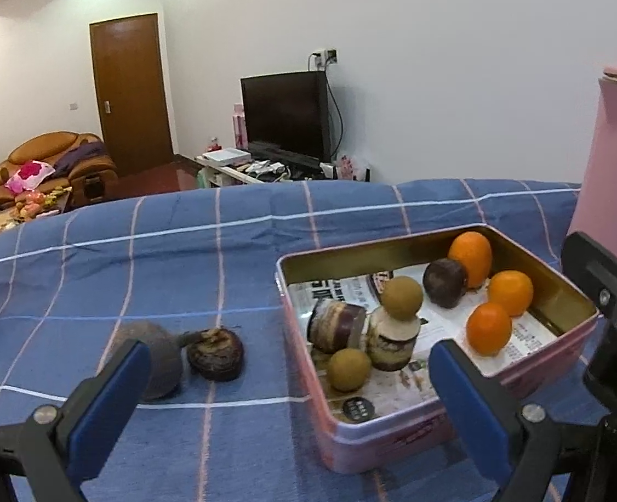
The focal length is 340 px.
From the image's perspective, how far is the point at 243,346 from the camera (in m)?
0.230

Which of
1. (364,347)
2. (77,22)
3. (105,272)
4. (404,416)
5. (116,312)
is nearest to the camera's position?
(404,416)

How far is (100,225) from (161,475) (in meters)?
0.267

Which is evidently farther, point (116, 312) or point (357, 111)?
point (357, 111)

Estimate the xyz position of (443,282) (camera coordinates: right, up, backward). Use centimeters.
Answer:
(10.6, -2.4, -24.7)

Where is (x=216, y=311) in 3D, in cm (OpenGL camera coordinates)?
(-7.4, -5.0, -26.3)

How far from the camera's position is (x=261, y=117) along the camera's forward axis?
186.6cm

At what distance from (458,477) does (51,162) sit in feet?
12.777

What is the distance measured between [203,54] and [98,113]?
1694mm

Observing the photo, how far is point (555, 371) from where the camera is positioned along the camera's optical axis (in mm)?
165

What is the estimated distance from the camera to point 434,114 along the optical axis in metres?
1.159

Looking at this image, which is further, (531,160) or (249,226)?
(531,160)

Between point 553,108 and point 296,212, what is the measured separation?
39.04 inches

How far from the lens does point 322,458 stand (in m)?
0.152

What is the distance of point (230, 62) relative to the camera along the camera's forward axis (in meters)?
2.288

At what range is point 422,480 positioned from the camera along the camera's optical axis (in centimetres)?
13.5

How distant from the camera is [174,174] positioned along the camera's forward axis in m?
3.696

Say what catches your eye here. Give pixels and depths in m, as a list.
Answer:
- dark purple fruit (445, 282): 0.246 m
- pink tin (408, 251): 0.280 m
- grey-brown round fruit (159, 360): 0.174 m
